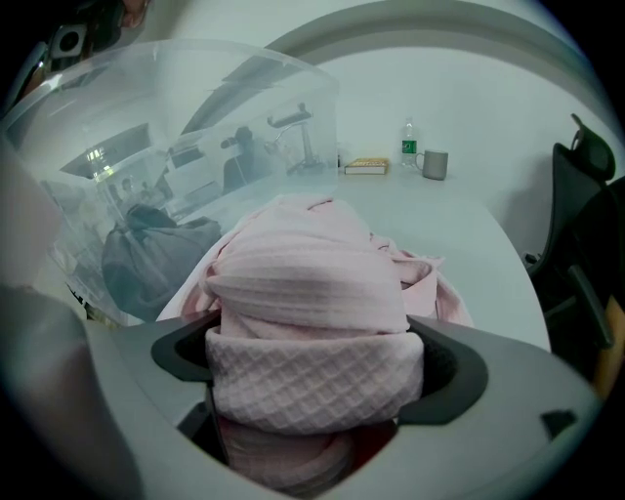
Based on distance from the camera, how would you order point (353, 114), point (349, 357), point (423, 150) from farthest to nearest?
point (353, 114) > point (423, 150) > point (349, 357)

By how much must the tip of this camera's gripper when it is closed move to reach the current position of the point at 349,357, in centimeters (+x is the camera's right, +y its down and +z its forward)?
(2.4, -0.7, -5.5)

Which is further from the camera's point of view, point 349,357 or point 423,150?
point 423,150

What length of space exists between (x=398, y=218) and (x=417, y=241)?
0.234ft

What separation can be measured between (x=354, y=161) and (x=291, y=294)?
0.725m

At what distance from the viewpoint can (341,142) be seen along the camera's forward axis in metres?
0.685

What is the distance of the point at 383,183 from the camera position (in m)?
0.403

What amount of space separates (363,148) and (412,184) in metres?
0.424

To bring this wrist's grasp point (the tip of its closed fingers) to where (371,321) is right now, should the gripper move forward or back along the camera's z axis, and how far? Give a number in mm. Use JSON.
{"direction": "back", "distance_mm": 48}

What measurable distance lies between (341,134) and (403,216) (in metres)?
0.679

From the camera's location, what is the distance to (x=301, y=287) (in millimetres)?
63

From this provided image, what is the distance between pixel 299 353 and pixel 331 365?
0.015 m

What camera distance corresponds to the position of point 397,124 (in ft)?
1.618

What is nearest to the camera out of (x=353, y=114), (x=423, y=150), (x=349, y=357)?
(x=349, y=357)

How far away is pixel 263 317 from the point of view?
6.4cm

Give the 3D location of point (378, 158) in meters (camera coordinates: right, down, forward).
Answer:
(0.338, -0.421, 0.613)

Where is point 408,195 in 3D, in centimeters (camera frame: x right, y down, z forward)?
(24.2, -12.1, 30.6)

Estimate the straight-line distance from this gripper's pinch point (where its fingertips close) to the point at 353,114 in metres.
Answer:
0.862

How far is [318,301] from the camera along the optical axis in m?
0.062

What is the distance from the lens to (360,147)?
2.146 feet

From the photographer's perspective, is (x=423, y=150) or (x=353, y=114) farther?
(x=353, y=114)

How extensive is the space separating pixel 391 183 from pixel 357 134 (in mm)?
432

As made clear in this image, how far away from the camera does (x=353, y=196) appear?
0.355 metres

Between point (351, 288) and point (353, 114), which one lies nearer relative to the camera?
point (351, 288)

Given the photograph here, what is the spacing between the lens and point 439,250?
0.157 m

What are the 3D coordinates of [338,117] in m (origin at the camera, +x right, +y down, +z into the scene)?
(0.155, -0.660, 0.611)
